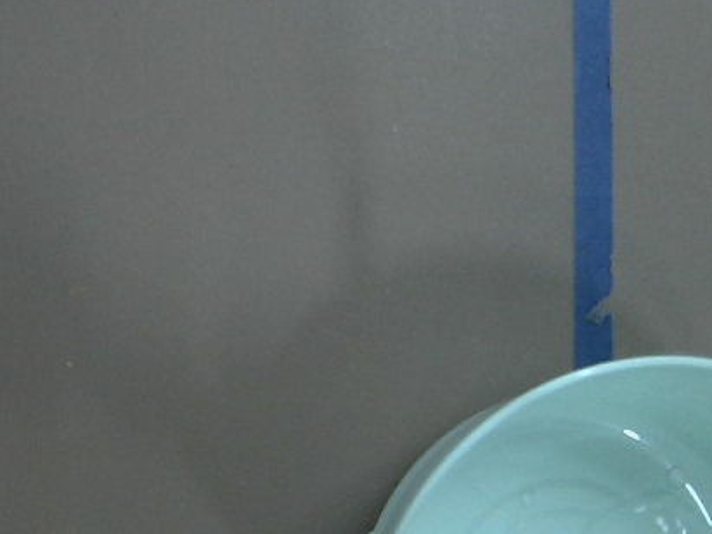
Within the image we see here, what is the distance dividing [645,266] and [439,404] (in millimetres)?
61

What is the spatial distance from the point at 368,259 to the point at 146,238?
0.05 meters

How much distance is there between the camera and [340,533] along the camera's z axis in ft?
0.62

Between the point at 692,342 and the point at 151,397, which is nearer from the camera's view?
the point at 151,397

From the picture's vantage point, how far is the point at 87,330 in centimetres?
18.0

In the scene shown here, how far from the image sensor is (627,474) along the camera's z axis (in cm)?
20.2

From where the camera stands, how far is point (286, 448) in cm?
18.7

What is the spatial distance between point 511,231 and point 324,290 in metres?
0.05

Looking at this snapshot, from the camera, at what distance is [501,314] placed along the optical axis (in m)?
0.20

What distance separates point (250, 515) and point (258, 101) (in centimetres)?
9.6

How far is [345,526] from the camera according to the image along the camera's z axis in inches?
7.47

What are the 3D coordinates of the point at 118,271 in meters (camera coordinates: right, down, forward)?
(-0.054, 0.001, 0.181)

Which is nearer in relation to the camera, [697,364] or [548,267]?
[697,364]

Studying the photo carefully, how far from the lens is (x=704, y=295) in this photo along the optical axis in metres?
0.20

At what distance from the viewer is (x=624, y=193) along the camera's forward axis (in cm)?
20.2

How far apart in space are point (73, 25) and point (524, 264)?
12.0 centimetres

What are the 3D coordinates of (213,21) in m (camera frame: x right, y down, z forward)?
(-0.033, -0.058, 0.185)

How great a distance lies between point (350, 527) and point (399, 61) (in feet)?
0.36

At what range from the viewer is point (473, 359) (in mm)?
195

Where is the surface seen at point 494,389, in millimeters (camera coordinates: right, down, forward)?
(33, 29, 196)

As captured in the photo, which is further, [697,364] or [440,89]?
[440,89]
